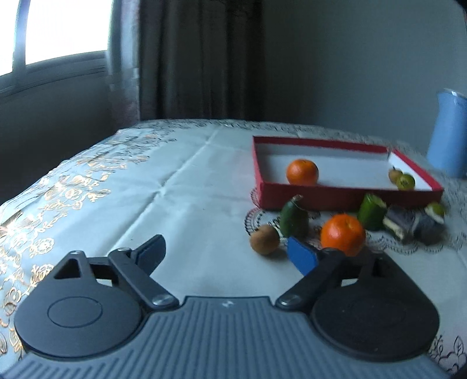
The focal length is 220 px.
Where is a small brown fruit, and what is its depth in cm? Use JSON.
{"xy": [265, 240], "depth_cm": 18.0}
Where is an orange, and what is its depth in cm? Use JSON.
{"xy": [343, 232], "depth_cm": 16.6}
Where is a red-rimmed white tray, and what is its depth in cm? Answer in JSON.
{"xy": [352, 170], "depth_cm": 33.9}
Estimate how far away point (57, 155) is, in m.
0.61
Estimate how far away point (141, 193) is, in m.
0.27
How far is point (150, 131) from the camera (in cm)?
53.4
